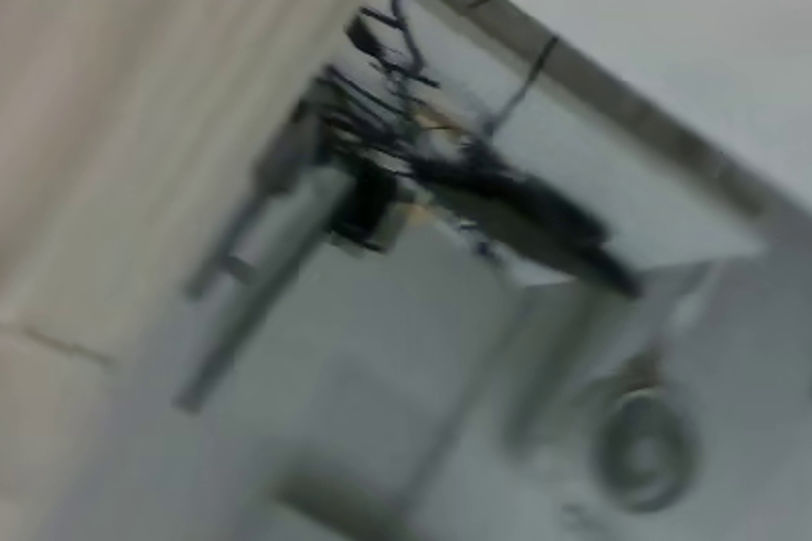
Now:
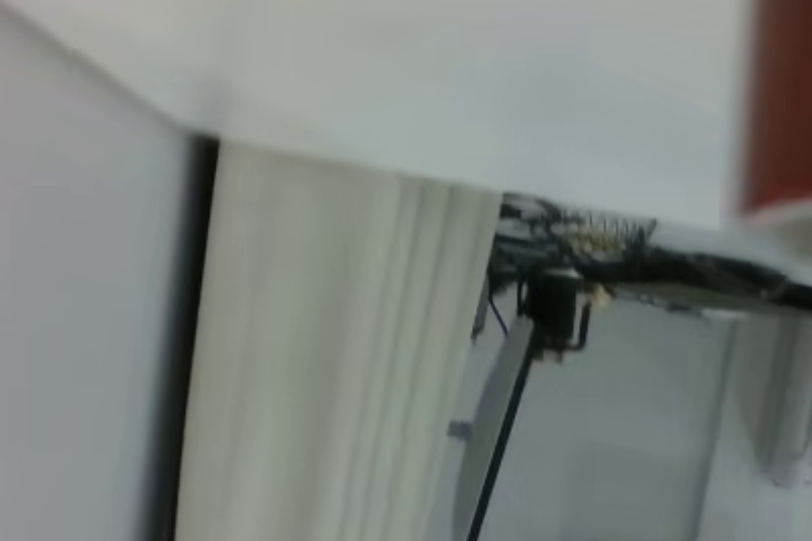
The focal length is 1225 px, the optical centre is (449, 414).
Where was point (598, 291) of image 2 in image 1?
[416, 204]
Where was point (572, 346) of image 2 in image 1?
[374, 246]
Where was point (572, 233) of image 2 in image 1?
[422, 100]
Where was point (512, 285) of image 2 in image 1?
[336, 159]
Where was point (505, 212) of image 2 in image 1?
[363, 46]
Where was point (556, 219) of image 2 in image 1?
[415, 72]
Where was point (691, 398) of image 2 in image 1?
[467, 354]
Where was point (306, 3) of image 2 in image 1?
out of view
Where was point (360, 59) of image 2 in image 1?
out of view
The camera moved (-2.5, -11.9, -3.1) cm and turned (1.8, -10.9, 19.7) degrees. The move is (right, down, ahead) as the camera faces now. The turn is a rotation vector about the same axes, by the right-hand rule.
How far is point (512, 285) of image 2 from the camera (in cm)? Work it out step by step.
Match in image 1: (336, 159)
Lens distortion: small
With the camera's turn undone = (336, 159) rotated by (-1.8, 10.9, -19.7) degrees = (493, 212)
Shift in y = 212 − 285 = -73 px
Pixels from centre = 212 − 414 = -202 px
Depth = (focal length × move down − pixels from centre × move ahead) / shift = (1225 × (-11.9) − (-202) × (-3.1)) / (-73) = (-14577.5 − 626.2) / (-73) = -15203.7 / (-73) = 208.3 cm
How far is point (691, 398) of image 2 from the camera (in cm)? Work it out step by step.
Match in image 1: (467, 354)
Lens distortion: small
With the camera's turn undone = (467, 354) rotated by (-1.8, 10.9, -19.7) degrees = (683, 348)
Shift in y = 348 − 398 = -50 px
Pixels from centre = 348 − 414 = -66 px
Depth = (focal length × move down − pixels from centre × move ahead) / shift = (1225 × (-11.9) − (-66) × (-3.1)) / (-50) = (-14577.5 − 204.6) / (-50) = -14782.1 / (-50) = 295.6 cm
